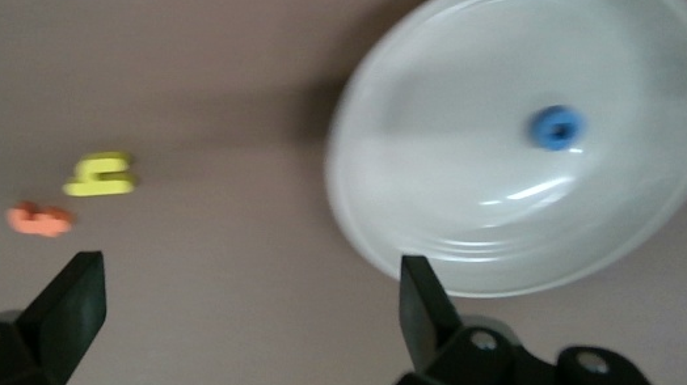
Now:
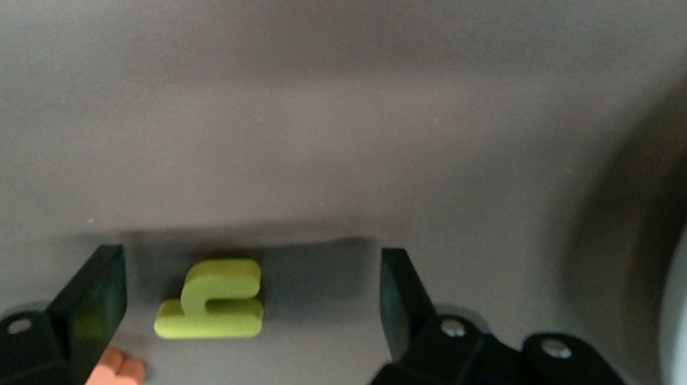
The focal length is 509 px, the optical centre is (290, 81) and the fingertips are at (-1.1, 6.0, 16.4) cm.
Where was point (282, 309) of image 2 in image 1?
[151, 174]
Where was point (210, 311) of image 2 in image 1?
[97, 179]
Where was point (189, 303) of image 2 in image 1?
[84, 175]
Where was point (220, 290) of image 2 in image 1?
[102, 167]
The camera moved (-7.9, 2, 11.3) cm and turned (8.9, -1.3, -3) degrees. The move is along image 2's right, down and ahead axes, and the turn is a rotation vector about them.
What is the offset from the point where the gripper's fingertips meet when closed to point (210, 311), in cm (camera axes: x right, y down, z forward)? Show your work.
In image 1: (97, 179)
Lens distortion: small
With the camera's turn undone = (97, 179) rotated by (-8.9, 1.3, 3) degrees = (95, 252)
Shift in x = 95 − 210 = -115 px
Pixels from centre = 95 − 290 = -195 px
Depth = (focal length × move right − pixels from centre × move ahead) / shift = (509 × (-7.9) − (-195) × 11.3) / (-115) = (-4021.1 − (-2203.5)) / (-115) = -1817.6 / (-115) = 15.8 cm
Right of the camera = (x − centre x) × depth / focal length = (210 − 290) × 15.8 / 509 = -2.5 cm
Down from the camera = (y − centre y) × depth / focal length = (311 − 81) × 15.8 / 509 = 7.1 cm
Offset = (right, down, depth) − fingertips = (-2.5, 7.1, 15.8) − (-1.1, 6.0, 16.4) = (-1.4, 1.1, -0.6) cm
If I closed now, would that point be between the fingertips? maybe
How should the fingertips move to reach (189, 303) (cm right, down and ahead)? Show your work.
In image 1: (84, 175)
Lens distortion: small
With the camera's turn undone = (84, 175) rotated by (-8.9, 1.3, 3) degrees = (82, 247)
Shift in x = 82 − 189 = -107 px
Pixels from centre = 82 − 290 = -208 px
Depth = (focal length × move right − pixels from centre × move ahead) / shift = (509 × (-7.9) − (-208) × 11.3) / (-107) = (-4021.1 − (-2350.4)) / (-107) = -1670.7 / (-107) = 15.6 cm
Right of the camera = (x − centre x) × depth / focal length = (189 − 290) × 15.6 / 509 = -3.1 cm
Down from the camera = (y − centre y) × depth / focal length = (303 − 81) × 15.6 / 509 = 6.8 cm
Offset = (right, down, depth) − fingertips = (-3.1, 6.8, 15.6) − (-1.1, 6.0, 16.4) = (-2.0, 0.8, -0.8) cm
If I closed now, would that point be between the fingertips? maybe
